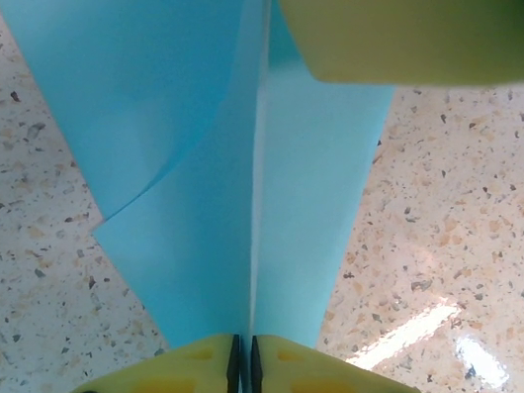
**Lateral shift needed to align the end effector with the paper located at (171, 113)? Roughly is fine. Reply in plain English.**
Something like 23 millimetres left.

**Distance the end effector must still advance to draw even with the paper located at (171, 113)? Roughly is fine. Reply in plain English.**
48 millimetres forward.

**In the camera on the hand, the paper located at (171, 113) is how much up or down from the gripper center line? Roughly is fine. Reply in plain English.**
Move 47 millimetres up.

